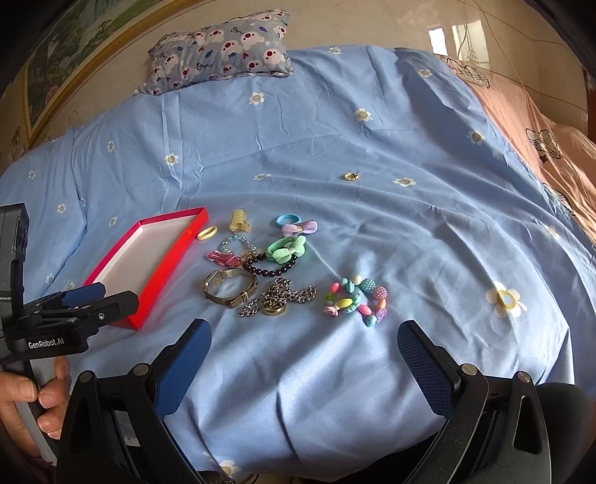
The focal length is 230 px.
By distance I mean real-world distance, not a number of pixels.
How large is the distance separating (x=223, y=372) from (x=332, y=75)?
0.763 meters

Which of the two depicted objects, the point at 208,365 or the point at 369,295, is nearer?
the point at 208,365

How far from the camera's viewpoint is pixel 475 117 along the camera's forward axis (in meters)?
0.404

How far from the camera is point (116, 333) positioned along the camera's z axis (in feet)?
0.735

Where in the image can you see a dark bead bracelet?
[270, 268]

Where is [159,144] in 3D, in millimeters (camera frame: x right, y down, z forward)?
(-463, -358, 568)

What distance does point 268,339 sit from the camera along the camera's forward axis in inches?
7.41

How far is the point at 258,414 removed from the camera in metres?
0.140

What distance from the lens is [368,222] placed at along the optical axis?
0.309 m

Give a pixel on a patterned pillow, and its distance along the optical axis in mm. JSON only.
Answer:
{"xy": [220, 67], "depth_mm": 511}

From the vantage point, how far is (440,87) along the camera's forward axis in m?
0.452

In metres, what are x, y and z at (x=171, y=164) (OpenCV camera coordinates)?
(-0.406, -0.281, 0.585)

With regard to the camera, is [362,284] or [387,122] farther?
[387,122]

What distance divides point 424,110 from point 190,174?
2.378 feet

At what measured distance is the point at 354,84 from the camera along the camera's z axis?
0.537 meters

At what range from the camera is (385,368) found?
0.504ft

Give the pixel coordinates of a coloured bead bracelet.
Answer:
[356, 300]

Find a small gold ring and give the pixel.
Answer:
(351,176)

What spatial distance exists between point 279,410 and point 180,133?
770 millimetres

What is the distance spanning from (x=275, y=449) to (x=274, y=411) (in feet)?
0.112

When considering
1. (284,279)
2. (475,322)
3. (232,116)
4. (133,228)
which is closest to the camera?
(475,322)
